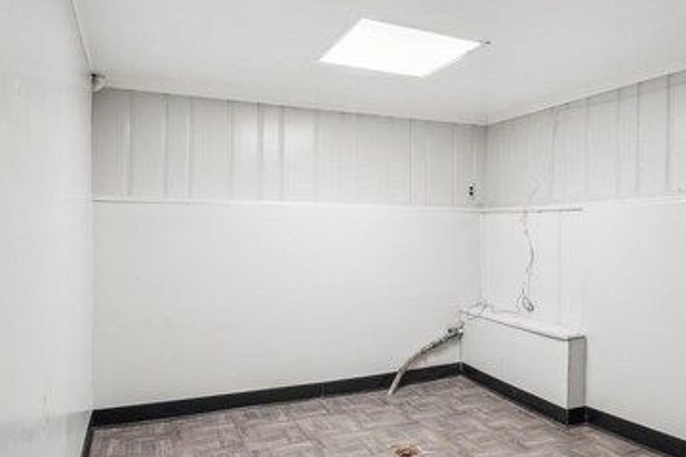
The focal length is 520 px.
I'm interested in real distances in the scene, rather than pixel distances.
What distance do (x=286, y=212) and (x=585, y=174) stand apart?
2369 mm

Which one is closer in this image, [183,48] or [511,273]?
[183,48]

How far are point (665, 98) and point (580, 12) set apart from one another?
1242mm

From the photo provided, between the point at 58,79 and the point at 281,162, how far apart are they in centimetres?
237

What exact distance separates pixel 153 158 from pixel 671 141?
141 inches

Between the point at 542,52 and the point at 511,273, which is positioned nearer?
the point at 542,52

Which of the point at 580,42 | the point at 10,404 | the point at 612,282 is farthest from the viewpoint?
the point at 612,282

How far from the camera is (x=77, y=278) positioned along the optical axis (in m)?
2.70

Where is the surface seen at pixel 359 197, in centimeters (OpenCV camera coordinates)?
(17, -27, 456)

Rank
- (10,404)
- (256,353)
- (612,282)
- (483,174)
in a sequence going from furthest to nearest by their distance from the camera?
(483,174), (256,353), (612,282), (10,404)

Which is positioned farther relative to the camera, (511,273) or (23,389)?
(511,273)

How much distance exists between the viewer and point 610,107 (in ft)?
11.9

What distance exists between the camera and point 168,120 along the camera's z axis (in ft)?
13.3

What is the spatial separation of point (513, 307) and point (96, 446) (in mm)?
3326

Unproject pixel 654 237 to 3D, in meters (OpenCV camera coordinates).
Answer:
(2.03, 0.06, 3.17)

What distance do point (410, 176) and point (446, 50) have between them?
1.78 m

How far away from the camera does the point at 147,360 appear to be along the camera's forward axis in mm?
3950

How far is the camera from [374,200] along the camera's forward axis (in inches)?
182

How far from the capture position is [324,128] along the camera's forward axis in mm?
4464

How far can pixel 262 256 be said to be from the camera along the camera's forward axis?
4.25 metres

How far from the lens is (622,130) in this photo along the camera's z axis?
3.52 meters

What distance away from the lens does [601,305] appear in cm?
356

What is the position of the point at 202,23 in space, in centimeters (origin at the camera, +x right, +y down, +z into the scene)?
(-69, -104, 281)
